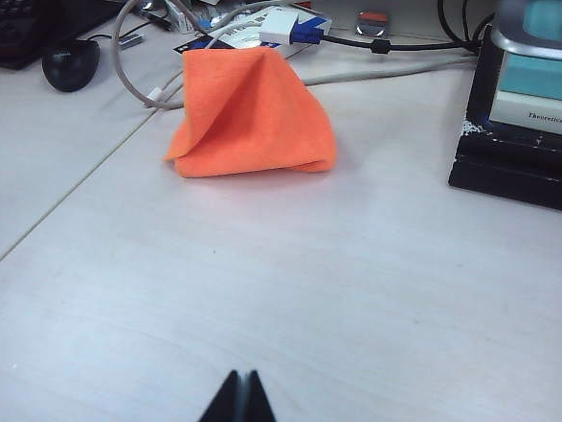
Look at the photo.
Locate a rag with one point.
(254, 117)
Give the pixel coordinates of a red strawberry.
I don't see any red strawberry in this image.
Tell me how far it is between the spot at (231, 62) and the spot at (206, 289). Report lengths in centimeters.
about 17.4 cm
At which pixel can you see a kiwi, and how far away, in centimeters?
I can't find the kiwi in this picture.
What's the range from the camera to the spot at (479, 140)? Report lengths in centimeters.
about 35.6 cm
